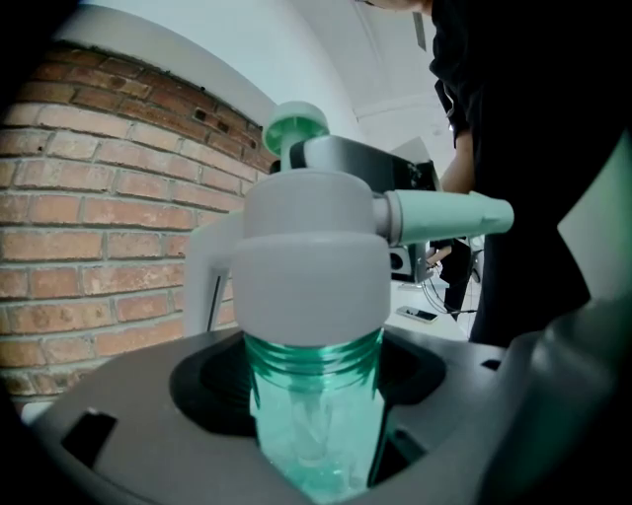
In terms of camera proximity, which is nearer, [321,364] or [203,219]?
[321,364]

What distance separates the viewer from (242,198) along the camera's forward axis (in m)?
0.401

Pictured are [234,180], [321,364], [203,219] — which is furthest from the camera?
[234,180]

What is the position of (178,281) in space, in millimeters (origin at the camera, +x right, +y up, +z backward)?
(-289, -61, -249)

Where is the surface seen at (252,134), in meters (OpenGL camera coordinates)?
(-0.213, 0.409, -0.410)

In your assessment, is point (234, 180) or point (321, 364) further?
point (234, 180)

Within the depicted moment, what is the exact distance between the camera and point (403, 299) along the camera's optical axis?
67.0 cm

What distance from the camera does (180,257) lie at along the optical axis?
256 mm

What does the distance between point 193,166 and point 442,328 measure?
0.830m

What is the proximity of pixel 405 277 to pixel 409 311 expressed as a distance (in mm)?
510

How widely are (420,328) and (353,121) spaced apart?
1931 millimetres

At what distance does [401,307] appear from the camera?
0.550 meters

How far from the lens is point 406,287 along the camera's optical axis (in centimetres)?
85.2

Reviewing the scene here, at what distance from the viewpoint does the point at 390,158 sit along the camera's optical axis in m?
0.068

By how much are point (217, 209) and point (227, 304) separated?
0.817 ft

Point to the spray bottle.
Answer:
(313,414)

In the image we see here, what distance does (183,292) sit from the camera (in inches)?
10.09

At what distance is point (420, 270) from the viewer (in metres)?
0.120
